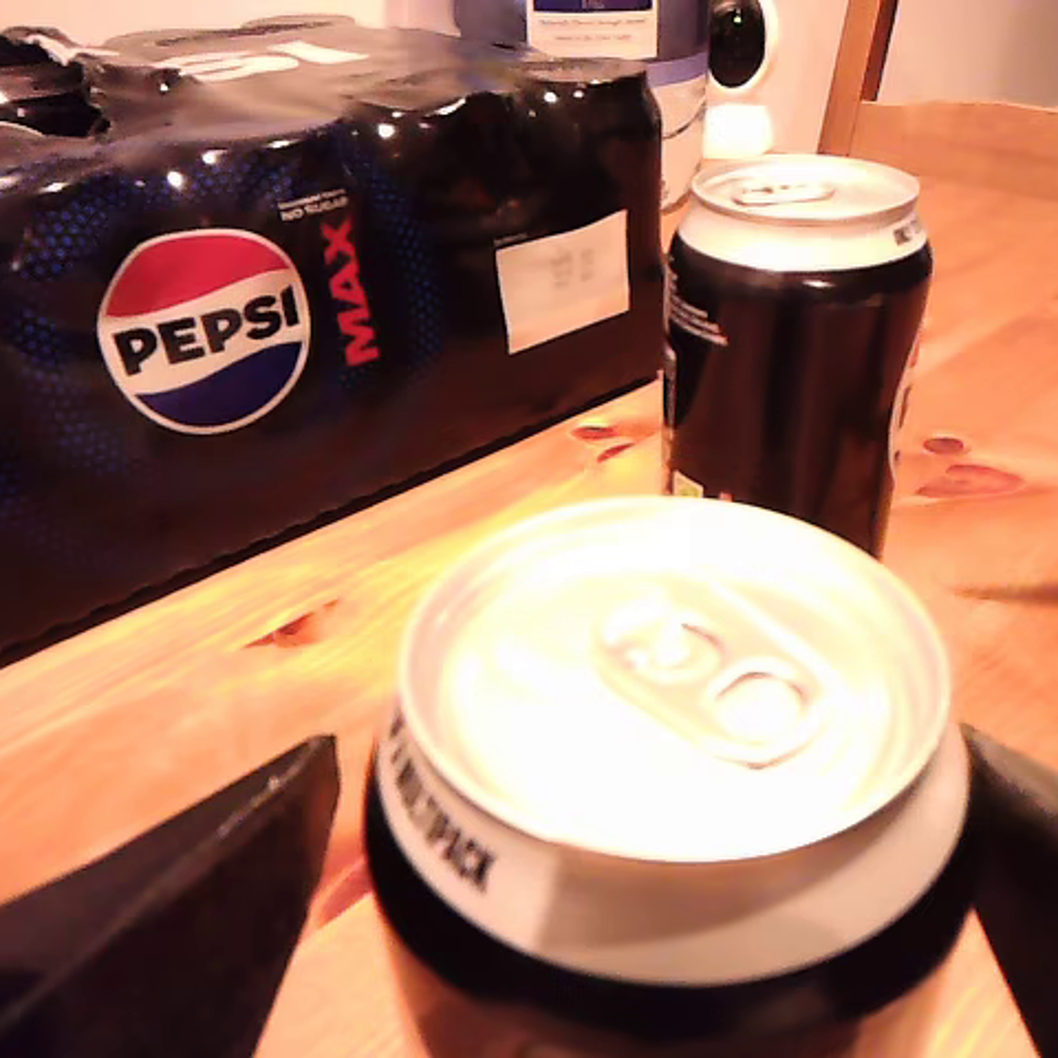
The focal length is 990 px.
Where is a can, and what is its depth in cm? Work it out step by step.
Position in the image: (801, 254)
Endpoints: (669, 322), (908, 364)
Size in the image = sqrt((908 - 669)^2 + (364 - 322)^2) = 243 px
Physical size: about 5.8 cm
Depth = focal length * physical size / size in the image = 990 * 5.8 / 243 = 23.6 cm
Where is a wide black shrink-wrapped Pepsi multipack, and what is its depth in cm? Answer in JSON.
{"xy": [223, 281], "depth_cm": 27.4}
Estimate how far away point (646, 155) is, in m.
0.37
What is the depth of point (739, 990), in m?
0.08
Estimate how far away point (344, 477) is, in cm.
32.2
